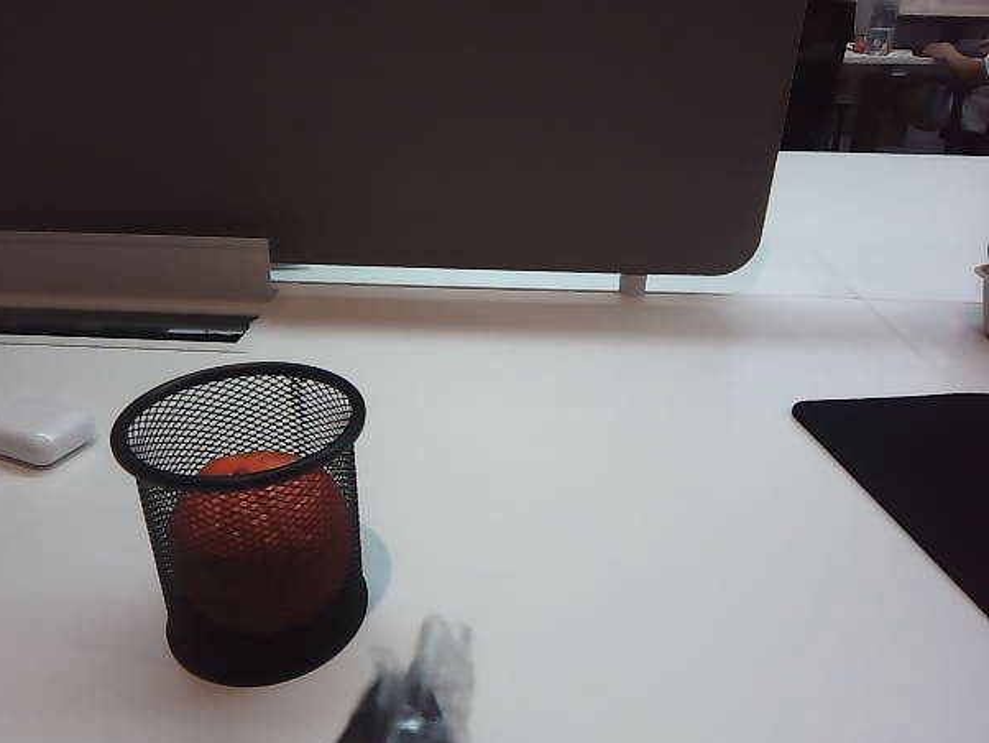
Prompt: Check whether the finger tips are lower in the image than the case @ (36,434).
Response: Yes.

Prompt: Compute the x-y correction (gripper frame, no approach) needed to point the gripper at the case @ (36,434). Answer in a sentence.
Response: It's 239 mm to the left and 156 mm down in the gripper's frame.

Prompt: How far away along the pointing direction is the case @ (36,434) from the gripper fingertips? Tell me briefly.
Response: Approximately 276 mm.

